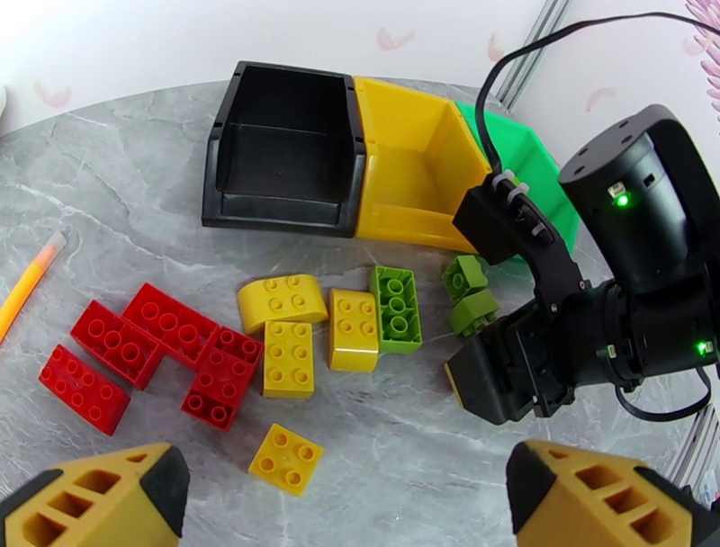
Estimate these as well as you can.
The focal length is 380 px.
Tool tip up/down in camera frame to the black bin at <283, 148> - up
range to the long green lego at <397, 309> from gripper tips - 20.2 cm
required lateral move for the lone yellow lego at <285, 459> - left
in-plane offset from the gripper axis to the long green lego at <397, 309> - right: 3.5 cm / down: 6.6 cm
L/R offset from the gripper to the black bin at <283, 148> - left: 6.9 cm
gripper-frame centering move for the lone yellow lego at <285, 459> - left: 3.6 cm / down: 8.6 cm
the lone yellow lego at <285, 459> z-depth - 18.6 cm
